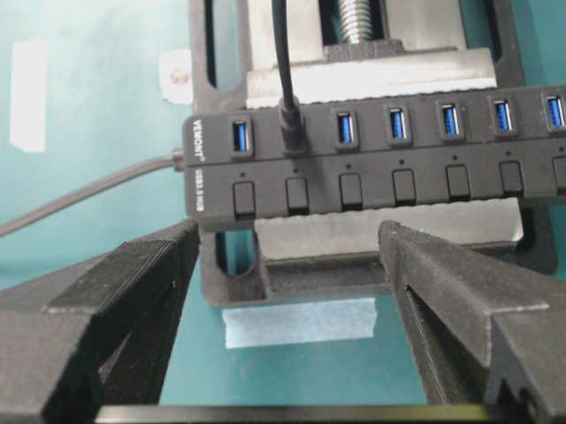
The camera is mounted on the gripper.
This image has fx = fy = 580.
1. Please estimate how far the spot at pixel (288, 269) lies from the small black USB plug seen at (290, 135). Tell me briefly.
Estimated: 0.052 metres.
2. what depth is the long black hub seen at (381, 169) at
Answer in a sentence.
It's roughly 0.223 metres from the lens.
